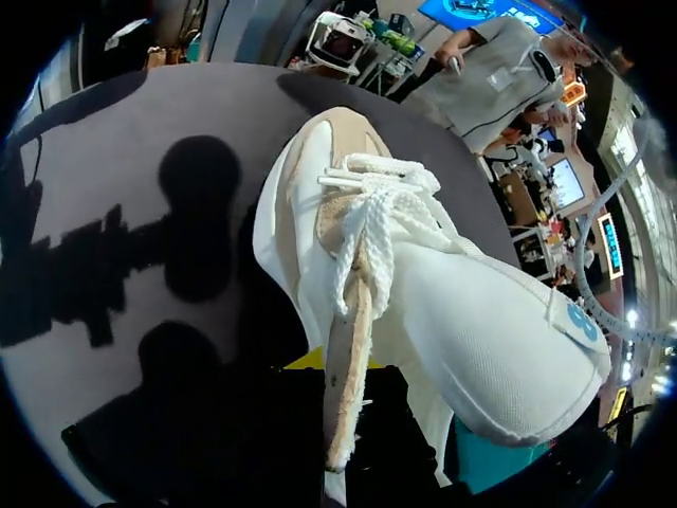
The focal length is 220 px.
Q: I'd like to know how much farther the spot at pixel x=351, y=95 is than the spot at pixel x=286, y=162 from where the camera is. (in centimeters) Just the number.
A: 25
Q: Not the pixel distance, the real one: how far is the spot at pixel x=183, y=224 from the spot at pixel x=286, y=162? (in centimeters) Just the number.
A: 12
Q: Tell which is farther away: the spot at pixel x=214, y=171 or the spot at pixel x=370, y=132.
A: spot at pixel x=214, y=171
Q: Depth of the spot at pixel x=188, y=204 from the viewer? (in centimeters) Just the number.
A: 17
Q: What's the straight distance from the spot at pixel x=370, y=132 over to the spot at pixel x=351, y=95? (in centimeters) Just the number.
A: 35
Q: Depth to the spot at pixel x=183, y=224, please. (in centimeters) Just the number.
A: 16
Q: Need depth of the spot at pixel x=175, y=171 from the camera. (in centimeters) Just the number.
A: 17
